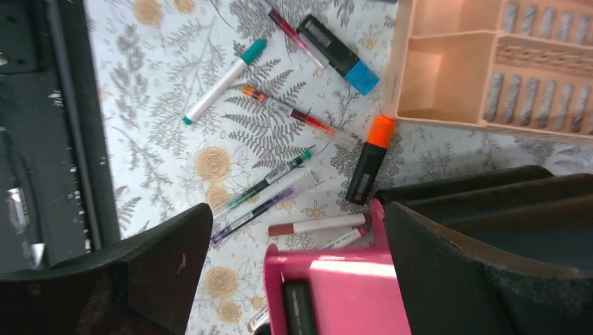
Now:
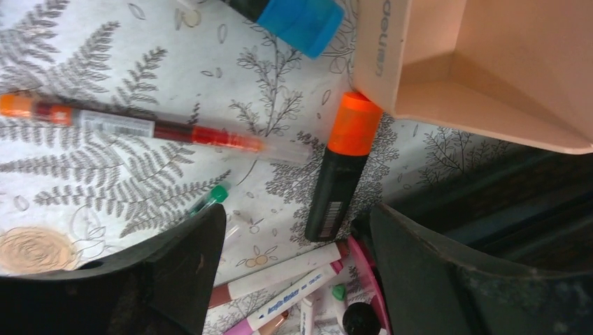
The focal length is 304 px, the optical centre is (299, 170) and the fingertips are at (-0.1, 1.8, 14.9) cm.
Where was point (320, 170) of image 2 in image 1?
[359, 158]
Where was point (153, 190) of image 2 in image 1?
[277, 144]
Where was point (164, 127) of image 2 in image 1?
[296, 111]
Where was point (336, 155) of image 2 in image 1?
[370, 145]
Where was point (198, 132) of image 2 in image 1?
[308, 118]
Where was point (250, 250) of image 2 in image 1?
[311, 202]
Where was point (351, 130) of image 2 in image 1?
[378, 132]
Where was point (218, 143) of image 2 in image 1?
[316, 125]
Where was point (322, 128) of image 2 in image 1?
[363, 133]
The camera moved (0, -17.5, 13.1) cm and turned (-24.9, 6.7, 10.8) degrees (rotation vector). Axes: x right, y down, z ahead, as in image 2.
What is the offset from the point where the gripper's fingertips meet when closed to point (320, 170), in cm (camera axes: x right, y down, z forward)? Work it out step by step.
Match in image 1: (359, 158)
Lens distortion: small
Without the rotation = (359, 158) rotated by (24.9, -6.7, -10.8) degrees = (310, 7)
Disparity in y = 7 - 170 = -163 px
Pixels from centre = 7 - 170 = -163 px
Depth = (focal length * move down - pixels from centre * move ahead) / disparity = (304 * (-17.5) - (-163) * 13.1) / (-163) = (-5320 - (-2135.3)) / (-163) = -3184.7 / (-163) = 19.5 cm
Right of the camera = (x - centre x) * depth / focal length = (320 - 299) * 19.5 / 304 = 1.3 cm
Down from the camera = (y - centre y) * depth / focal length = (170 - 170) * 19.5 / 304 = 0.0 cm
Offset = (right, down, depth) - fingertips = (1.3, 0.0, 19.5) - (-0.1, 1.8, 14.9) = (1.4, -1.8, 4.6) cm
Between the fingers? no
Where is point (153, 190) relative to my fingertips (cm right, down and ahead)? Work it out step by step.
Match in image 1: (277, 144)
Lens distortion: small
Without the rotation = (277, 144) rotated by (24.9, -6.7, -10.8) degrees = (215, 4)
Disparity in y = 4 - 190 = -186 px
Pixels from centre = 4 - 170 = -166 px
Depth = (focal length * move down - pixels from centre * move ahead) / disparity = (304 * (-17.5) - (-166) * 13.1) / (-186) = (-5320 - (-2174.6)) / (-186) = -3145.4 / (-186) = 16.9 cm
Right of the camera = (x - centre x) * depth / focal length = (153 - 299) * 16.9 / 304 = -8.1 cm
Down from the camera = (y - centre y) * depth / focal length = (190 - 170) * 16.9 / 304 = 1.1 cm
Offset = (right, down, depth) - fingertips = (-8.1, 1.1, 16.9) - (-0.1, 1.8, 14.9) = (-8.0, -0.7, 2.0) cm
Between the fingers? no
